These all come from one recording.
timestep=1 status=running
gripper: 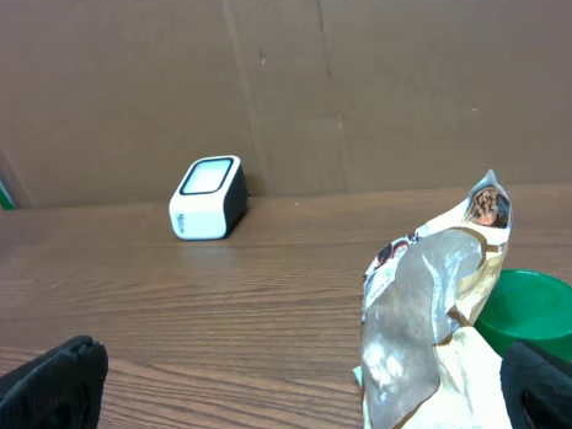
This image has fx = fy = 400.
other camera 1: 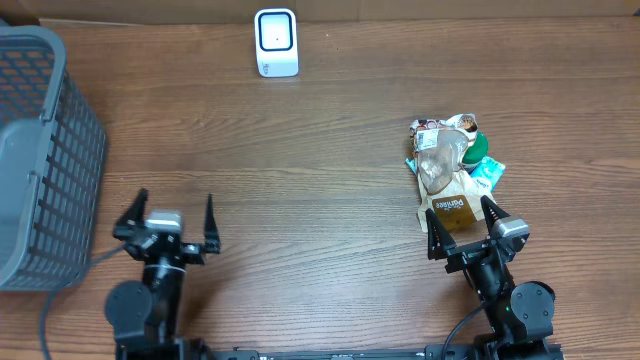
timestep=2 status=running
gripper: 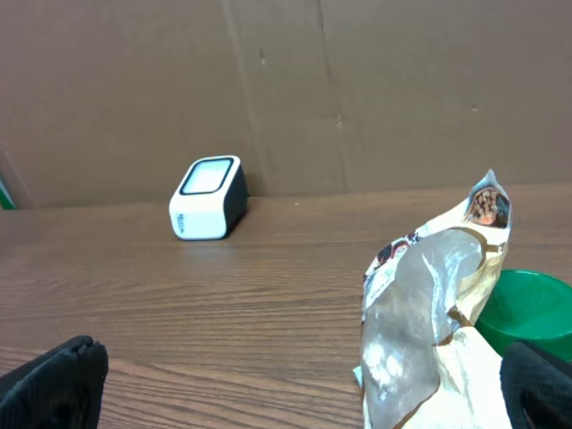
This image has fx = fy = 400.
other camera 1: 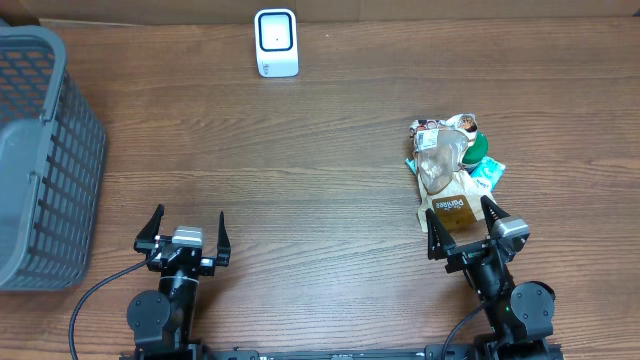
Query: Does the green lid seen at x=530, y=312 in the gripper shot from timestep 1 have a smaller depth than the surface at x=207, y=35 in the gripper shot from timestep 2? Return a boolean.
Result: true
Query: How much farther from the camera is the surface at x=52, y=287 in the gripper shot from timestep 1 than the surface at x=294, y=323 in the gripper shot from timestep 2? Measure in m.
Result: 0.178 m
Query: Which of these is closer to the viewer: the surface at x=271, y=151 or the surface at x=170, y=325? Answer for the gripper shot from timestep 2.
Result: the surface at x=170, y=325
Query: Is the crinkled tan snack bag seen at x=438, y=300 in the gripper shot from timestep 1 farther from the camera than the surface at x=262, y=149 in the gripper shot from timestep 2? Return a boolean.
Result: false
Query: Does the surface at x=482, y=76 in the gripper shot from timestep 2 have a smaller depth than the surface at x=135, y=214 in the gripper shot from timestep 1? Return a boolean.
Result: true
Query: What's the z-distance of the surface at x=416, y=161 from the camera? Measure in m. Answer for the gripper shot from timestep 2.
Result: 0.582 m
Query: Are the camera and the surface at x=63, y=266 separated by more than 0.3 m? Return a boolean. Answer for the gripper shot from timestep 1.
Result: true
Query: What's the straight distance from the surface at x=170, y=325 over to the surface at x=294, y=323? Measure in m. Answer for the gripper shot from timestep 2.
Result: 0.136 m
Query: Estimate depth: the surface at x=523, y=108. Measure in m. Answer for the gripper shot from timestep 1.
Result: 0.499 m
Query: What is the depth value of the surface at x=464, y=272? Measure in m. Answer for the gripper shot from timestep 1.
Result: 0.199 m
